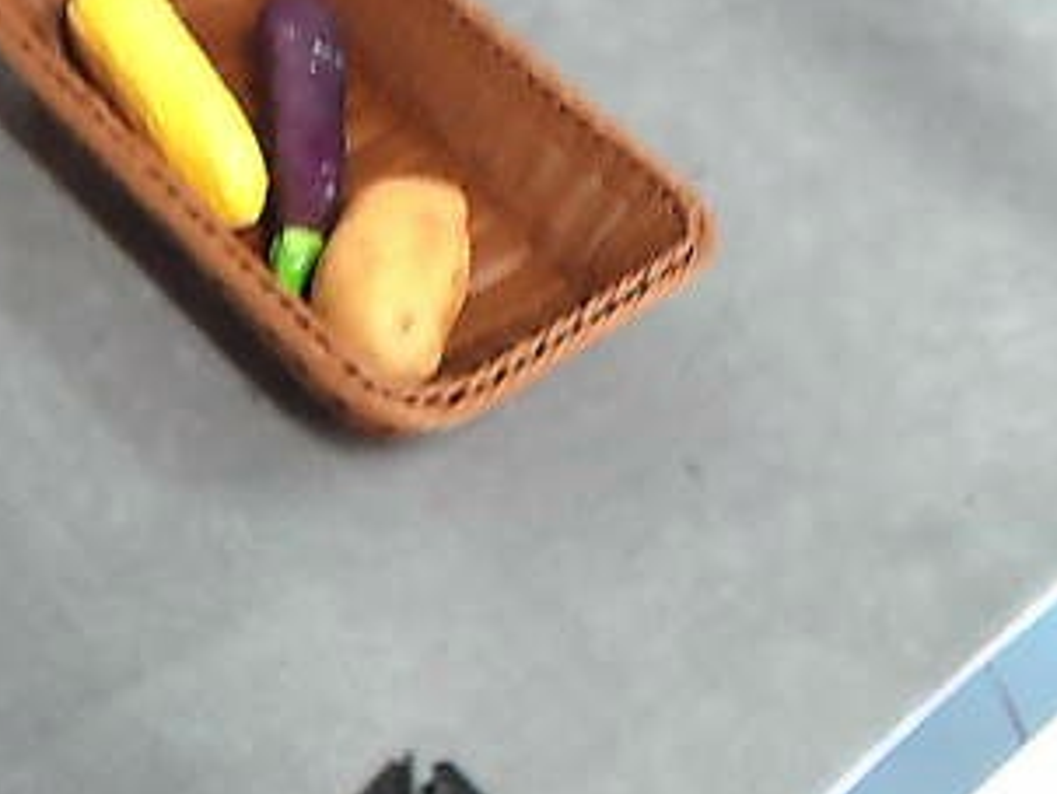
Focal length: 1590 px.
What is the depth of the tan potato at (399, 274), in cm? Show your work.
Physical size: about 5.5 cm
Endpoints: (328, 248), (463, 297)
Apparent size = sqrt((463 - 328)^2 + (297 - 248)^2) = 144 px
Depth = focal length * physical size / apparent size = 1590 * 5.5 / 144 = 60.7 cm
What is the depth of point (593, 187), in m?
0.662
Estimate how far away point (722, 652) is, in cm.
59.9
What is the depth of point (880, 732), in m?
0.595
